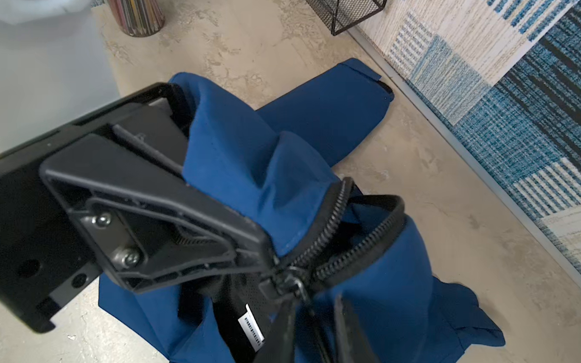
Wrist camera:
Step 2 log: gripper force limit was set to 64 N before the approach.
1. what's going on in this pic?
A black robotic gripper is at the zipper of a blue fabric item lying on a beige, stone-look surface, with a few other items around the edges.
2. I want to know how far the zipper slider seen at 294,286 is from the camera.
approximately 92 millimeters
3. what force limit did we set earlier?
64 N
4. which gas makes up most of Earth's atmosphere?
Nitrogen
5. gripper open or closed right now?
It looks closed, with its jaws together at the zipper.
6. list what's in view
A black gripper, a blue fabric item with a black zipper, a white tag, a black wire mesh basket, a striped cup-like object, a white object, and a blue and white woven textile.
